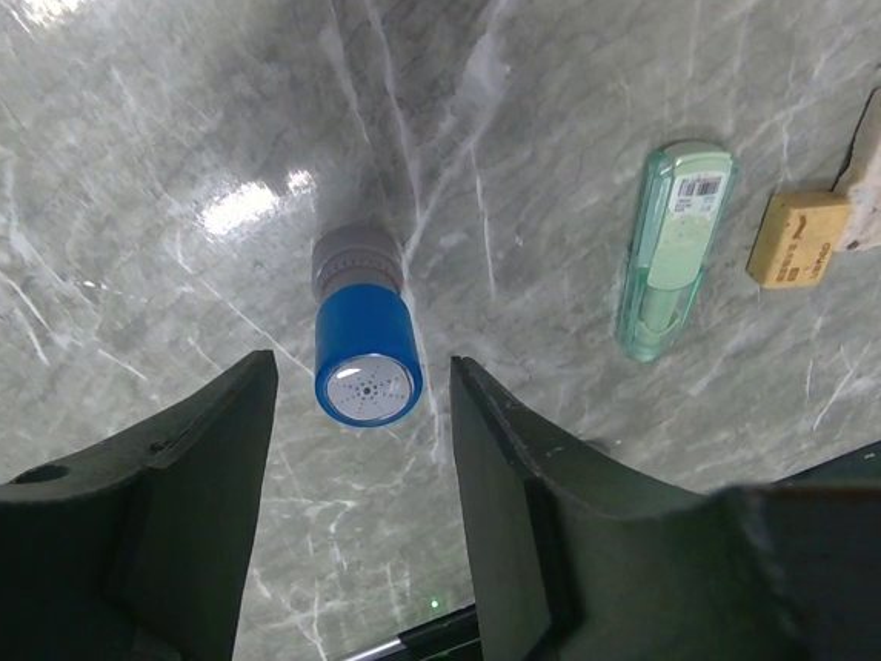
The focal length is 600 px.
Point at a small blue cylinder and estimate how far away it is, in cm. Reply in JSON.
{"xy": [366, 372], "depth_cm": 14.7}
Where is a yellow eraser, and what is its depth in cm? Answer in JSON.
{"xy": [804, 223], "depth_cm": 20.1}
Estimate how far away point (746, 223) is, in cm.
21.4
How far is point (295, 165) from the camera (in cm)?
18.4
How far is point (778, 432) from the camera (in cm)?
28.2
